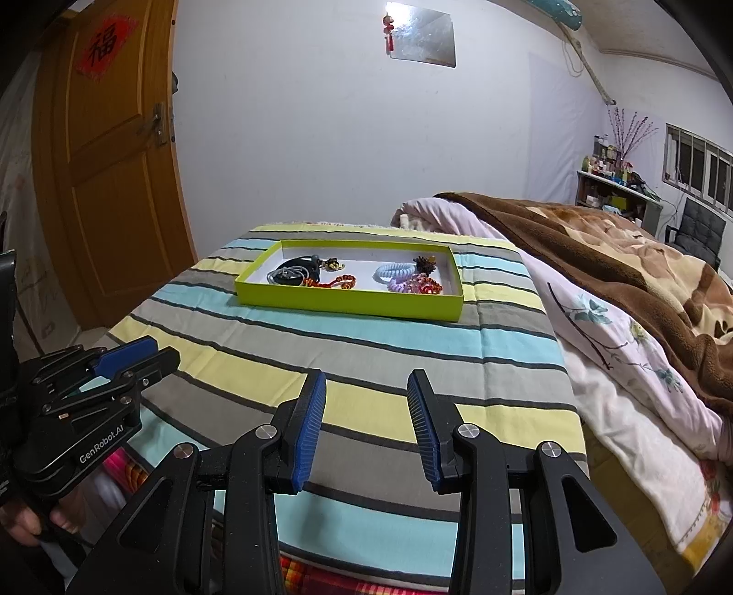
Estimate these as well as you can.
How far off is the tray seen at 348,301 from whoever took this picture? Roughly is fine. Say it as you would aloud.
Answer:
thirty-one centimetres
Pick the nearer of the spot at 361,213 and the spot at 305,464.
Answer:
the spot at 305,464
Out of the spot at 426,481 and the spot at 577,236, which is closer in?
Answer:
the spot at 426,481
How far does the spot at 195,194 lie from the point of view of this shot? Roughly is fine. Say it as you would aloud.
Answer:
one hundred seventeen centimetres
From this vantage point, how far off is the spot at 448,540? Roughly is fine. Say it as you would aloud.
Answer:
twelve centimetres
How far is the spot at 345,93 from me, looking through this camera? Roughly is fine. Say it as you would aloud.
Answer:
one hundred eight centimetres
